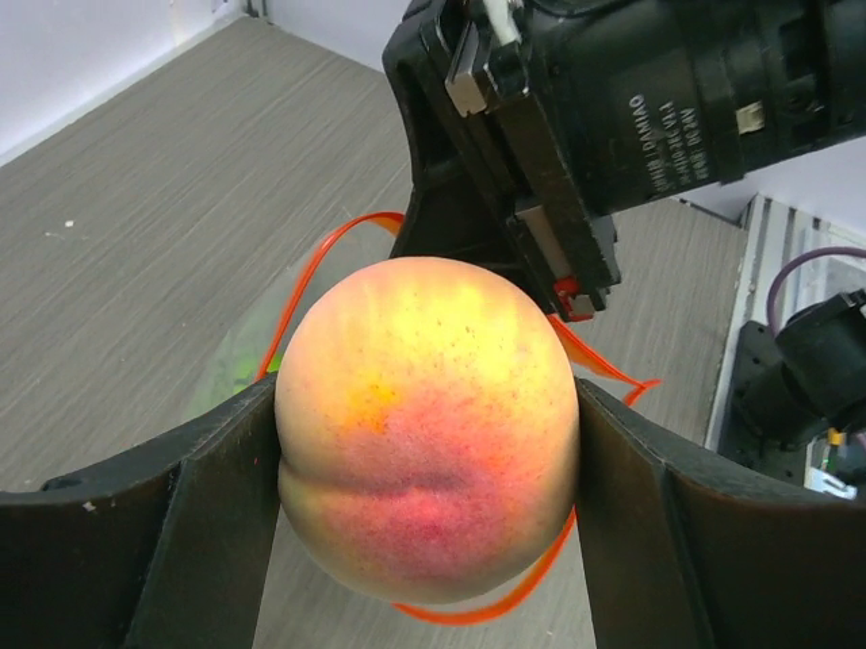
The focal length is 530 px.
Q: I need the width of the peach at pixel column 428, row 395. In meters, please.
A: About 0.066 meters
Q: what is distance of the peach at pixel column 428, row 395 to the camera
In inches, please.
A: About 4.2 inches
